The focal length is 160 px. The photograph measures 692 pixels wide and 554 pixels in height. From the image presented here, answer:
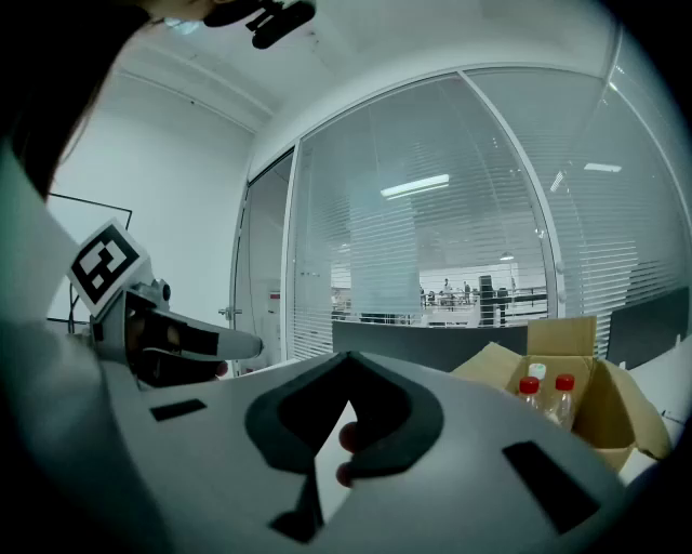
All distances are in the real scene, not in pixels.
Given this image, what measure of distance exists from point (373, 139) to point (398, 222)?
0.541 metres

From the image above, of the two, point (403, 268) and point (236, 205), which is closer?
point (403, 268)

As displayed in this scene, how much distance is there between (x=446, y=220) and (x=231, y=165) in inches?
90.95

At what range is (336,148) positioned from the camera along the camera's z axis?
0.897 metres

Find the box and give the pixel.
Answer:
[562,378]

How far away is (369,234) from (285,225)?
1.954ft

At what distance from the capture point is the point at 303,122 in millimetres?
1116

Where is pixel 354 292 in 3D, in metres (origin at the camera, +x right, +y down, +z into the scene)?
(0.031, 0.100, 0.764)

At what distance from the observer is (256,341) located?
146 mm

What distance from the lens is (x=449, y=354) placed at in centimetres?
44.8

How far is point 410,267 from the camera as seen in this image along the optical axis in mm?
636

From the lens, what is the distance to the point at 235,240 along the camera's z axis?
1529 millimetres

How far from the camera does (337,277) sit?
0.820 m

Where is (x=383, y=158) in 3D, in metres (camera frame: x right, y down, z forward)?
(0.181, -0.574, 0.720)

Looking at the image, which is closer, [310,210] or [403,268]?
[403,268]

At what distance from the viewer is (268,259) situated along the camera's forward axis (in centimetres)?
210.1

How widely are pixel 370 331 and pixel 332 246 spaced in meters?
0.468

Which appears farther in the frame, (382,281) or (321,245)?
(321,245)
